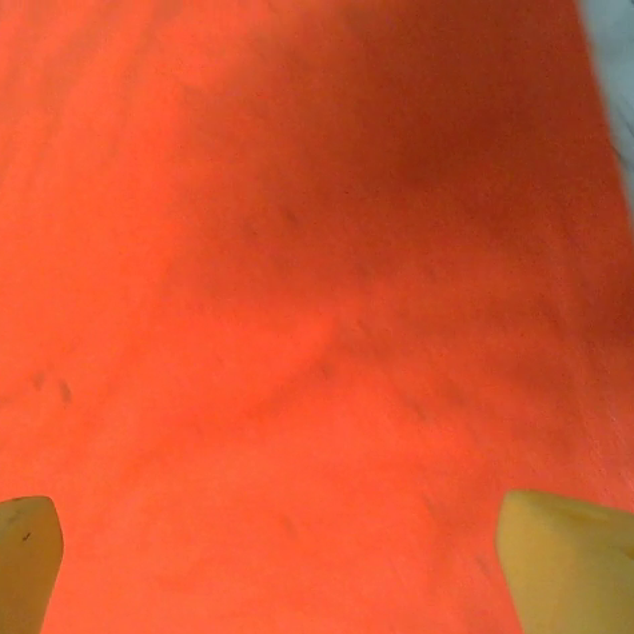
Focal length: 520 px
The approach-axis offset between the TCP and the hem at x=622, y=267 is 4.9 cm.
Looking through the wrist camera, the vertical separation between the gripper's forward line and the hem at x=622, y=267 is 3.0 cm up.
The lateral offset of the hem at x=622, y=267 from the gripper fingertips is 8.4 cm right.
